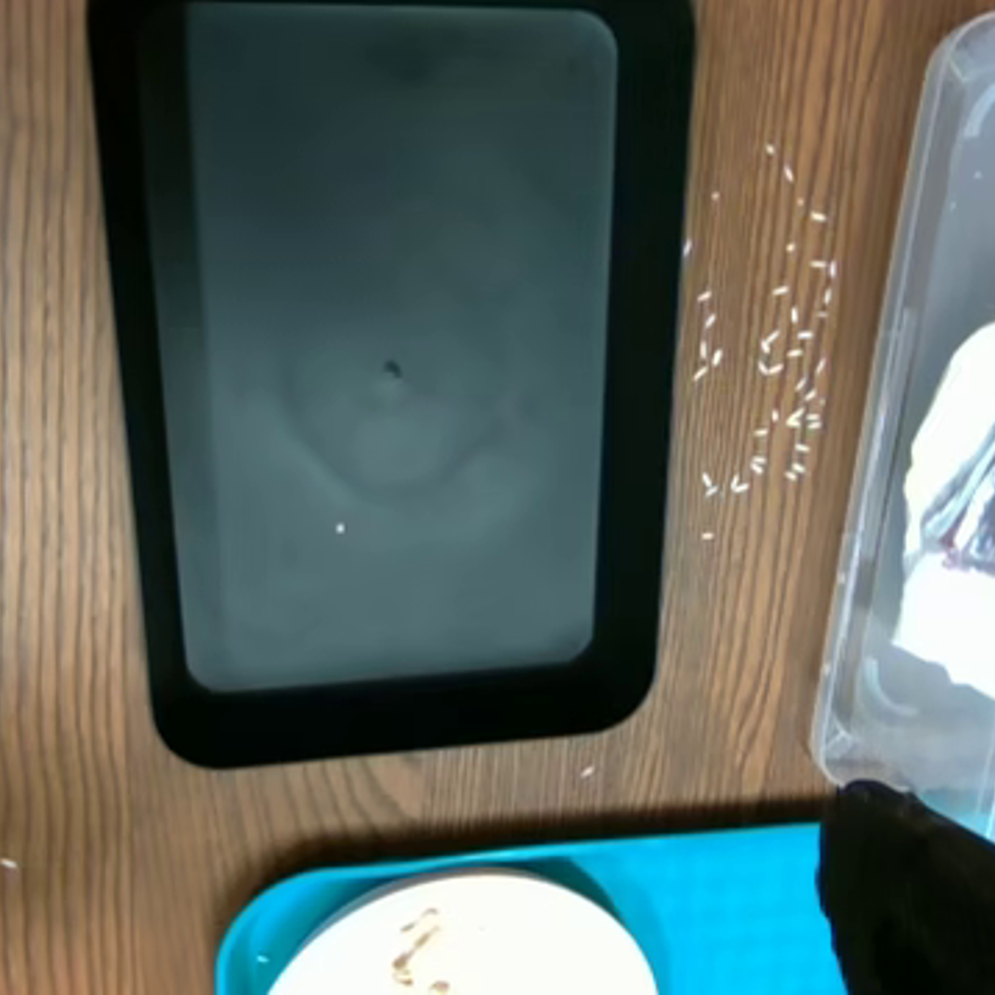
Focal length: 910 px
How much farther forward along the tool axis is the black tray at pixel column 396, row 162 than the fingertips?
I'd say 264 mm.
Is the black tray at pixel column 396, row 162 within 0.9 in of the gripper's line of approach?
no
